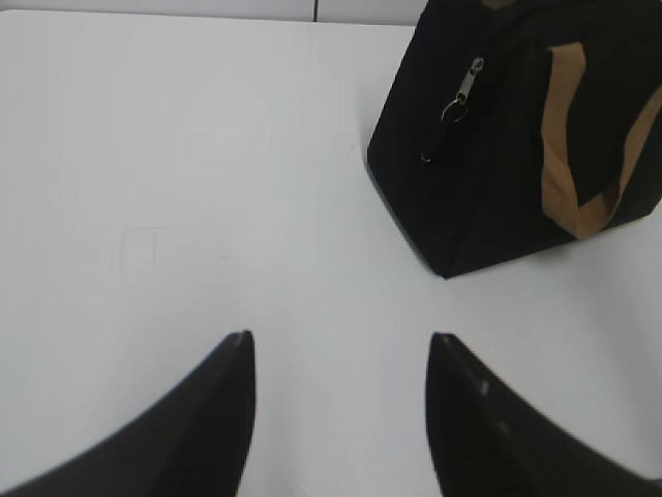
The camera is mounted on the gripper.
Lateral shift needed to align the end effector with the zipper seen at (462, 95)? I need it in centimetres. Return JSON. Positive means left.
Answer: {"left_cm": -8.9}
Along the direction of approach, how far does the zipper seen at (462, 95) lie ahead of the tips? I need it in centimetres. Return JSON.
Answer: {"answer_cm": 27.4}
